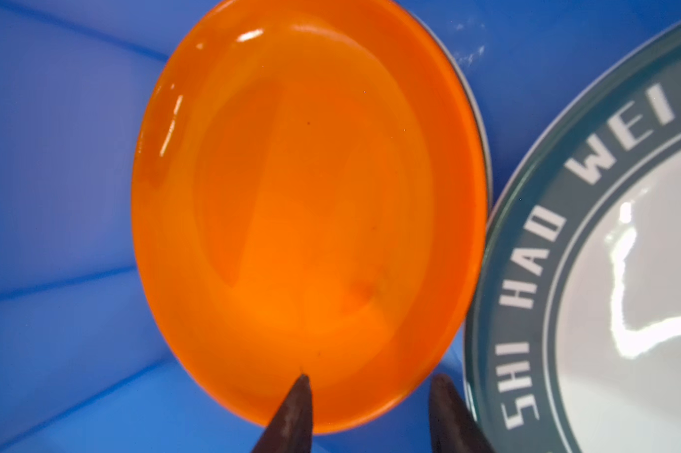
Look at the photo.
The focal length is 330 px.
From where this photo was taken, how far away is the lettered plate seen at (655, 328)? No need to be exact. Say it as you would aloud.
ninety-eight millimetres
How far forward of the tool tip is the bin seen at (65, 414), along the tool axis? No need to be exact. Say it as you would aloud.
thirty-four millimetres
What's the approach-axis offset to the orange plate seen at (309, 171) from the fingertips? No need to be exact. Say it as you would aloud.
sixty-two millimetres
